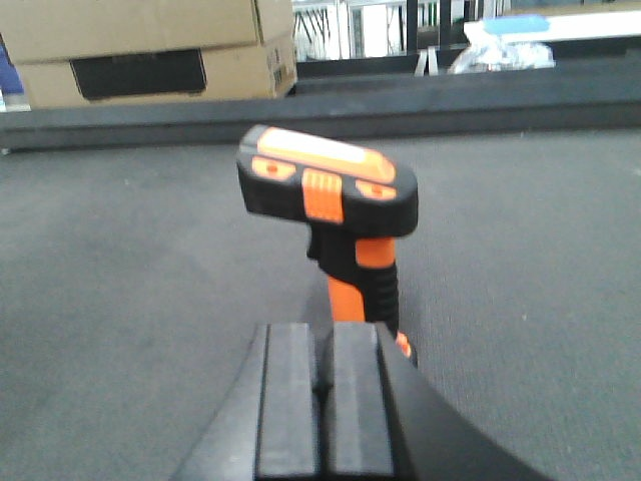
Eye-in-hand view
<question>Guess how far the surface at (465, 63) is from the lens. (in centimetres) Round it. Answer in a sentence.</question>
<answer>In this image, the depth of the surface at (465, 63) is roughly 148 cm.</answer>
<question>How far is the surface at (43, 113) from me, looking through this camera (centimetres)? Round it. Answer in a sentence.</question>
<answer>The surface at (43, 113) appears at a camera distance of 94 cm.</answer>
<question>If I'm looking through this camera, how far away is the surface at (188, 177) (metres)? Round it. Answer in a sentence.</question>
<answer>In camera coordinates, the surface at (188, 177) has a depth of 0.77 m.</answer>
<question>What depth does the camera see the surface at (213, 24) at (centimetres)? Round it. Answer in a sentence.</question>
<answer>The camera is separated from the surface at (213, 24) by 84 cm.</answer>
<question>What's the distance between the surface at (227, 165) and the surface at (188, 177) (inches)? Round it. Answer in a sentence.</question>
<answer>The 3D distance between the surface at (227, 165) and the surface at (188, 177) comes to 3 in.</answer>
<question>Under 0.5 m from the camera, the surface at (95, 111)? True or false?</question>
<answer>False</answer>
